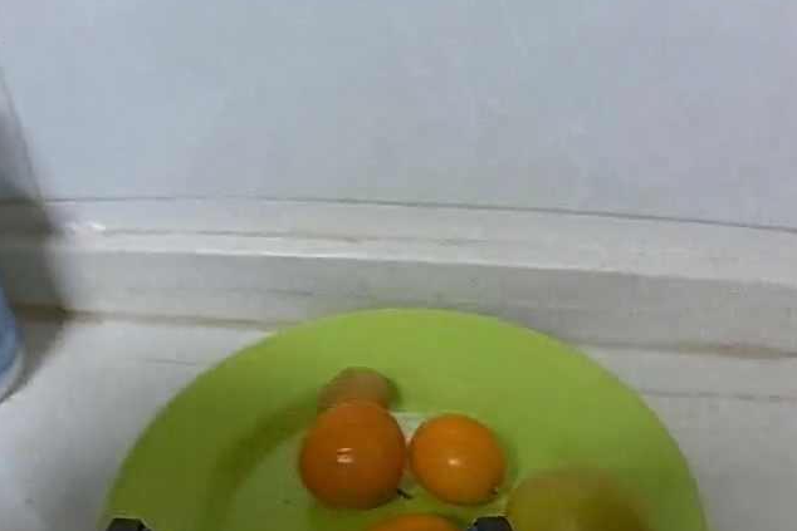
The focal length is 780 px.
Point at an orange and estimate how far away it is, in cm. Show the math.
Position in the image: (348, 463)
Endpoints: (352, 401), (352, 509)
Size in the image = 509 - 401 = 108 px
Actual size ≈ 3.9 cm
Distance from the camera = focal length × actual size / size in the image = 780 × 3.9 / 108 = 28.2 cm
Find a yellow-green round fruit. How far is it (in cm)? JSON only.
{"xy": [580, 526], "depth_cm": 22.3}
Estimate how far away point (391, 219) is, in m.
0.343
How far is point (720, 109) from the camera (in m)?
0.274
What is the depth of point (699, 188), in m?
0.300
